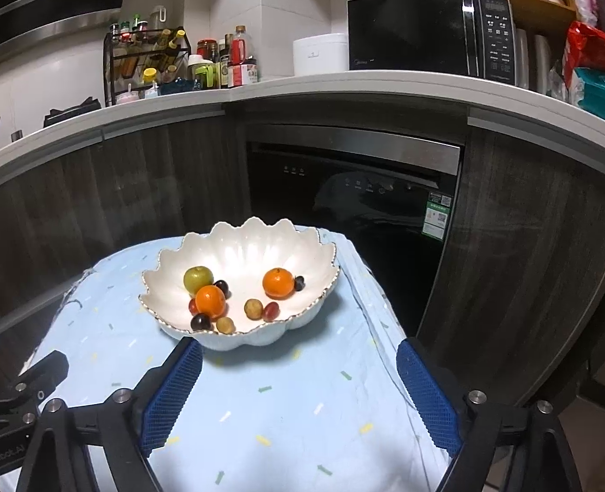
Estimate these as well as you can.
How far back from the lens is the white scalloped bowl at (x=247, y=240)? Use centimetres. That's 48.0 centimetres.
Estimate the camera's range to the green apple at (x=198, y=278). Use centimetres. The green apple at (x=198, y=278) sits about 37.5 centimetres away.
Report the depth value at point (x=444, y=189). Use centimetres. Somewhere near 41.5 centimetres.
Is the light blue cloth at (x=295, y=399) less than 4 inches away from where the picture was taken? No.
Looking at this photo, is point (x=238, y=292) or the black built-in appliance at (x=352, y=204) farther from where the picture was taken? That would be the black built-in appliance at (x=352, y=204).
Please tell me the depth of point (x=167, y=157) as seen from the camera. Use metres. 0.631 metres from the camera.
